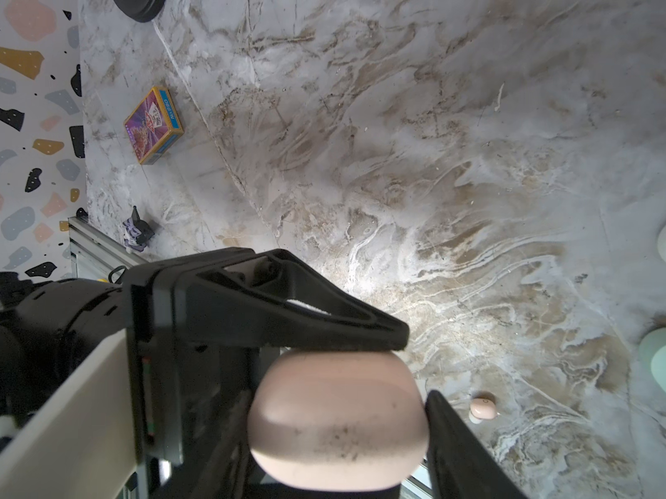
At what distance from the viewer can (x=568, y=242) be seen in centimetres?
21.1

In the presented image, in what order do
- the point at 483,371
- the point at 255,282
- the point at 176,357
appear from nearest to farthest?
the point at 176,357, the point at 255,282, the point at 483,371

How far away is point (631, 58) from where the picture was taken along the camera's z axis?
0.177 meters

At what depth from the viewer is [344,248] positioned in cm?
30.1

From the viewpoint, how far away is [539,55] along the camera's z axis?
0.649ft

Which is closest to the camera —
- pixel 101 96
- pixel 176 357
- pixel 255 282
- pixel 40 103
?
pixel 176 357

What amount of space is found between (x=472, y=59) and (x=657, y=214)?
0.543ft

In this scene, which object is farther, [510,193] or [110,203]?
[110,203]

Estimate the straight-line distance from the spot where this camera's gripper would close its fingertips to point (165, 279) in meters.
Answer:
0.073

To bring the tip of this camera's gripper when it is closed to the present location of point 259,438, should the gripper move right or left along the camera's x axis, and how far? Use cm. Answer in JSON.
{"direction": "left", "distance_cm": 2.3}

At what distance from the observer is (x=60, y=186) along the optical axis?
55.1 cm

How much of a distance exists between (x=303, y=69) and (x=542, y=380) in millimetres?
352

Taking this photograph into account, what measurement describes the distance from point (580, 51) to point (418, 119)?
4.43 inches

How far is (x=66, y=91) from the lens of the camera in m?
0.510

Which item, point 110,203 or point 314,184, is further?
point 110,203

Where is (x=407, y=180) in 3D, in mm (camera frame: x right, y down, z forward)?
(70, -60, 257)

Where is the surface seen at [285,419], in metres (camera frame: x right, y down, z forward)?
(-0.014, 0.047, 0.084)

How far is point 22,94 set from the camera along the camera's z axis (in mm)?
467

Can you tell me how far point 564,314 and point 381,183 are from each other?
18.3cm

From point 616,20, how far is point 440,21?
113 millimetres

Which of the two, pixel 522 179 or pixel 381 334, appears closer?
pixel 381 334

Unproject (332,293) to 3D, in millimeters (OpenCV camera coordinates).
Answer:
(0, 19, 126)

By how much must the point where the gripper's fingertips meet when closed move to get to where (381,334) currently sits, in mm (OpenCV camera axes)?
(17, -21, 7)

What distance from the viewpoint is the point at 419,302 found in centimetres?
27.4

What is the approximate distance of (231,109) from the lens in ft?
1.102

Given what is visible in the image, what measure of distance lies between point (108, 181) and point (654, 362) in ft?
2.293

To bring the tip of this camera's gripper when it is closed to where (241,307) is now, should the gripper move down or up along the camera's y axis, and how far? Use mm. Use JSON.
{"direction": "up", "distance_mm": 31}
